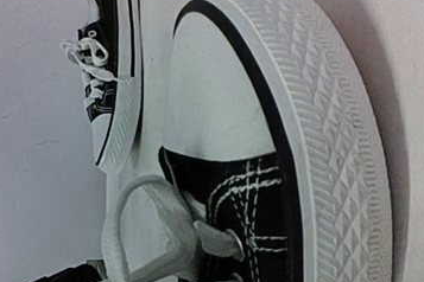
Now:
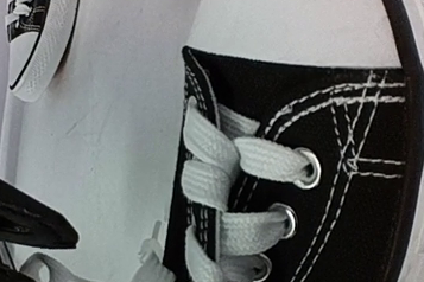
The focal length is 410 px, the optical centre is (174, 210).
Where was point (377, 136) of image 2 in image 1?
[262, 217]
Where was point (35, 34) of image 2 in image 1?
[108, 116]
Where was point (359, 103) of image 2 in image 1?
[246, 190]
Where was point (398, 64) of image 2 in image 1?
[272, 149]
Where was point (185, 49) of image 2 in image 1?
[162, 147]
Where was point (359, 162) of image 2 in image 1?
[255, 240]
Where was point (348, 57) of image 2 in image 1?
[236, 151]
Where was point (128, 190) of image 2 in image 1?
hidden
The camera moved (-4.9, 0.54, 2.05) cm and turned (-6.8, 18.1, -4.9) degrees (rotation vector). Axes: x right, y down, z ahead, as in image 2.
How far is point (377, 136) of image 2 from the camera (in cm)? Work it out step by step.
Same point in image 1: (262, 217)
Lens distortion: too large to triangulate
Estimated depth ≈ 7.3 cm
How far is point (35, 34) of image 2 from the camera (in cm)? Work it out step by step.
Same point in image 1: (108, 116)
Lens distortion: too large to triangulate
Estimated depth ≈ 31.0 cm
